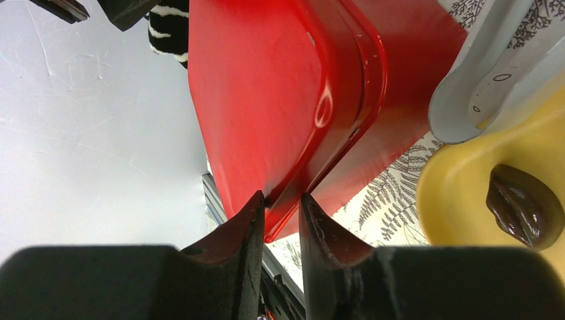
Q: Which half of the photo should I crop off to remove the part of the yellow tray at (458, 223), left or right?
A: right
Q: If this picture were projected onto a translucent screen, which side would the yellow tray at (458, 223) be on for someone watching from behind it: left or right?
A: left
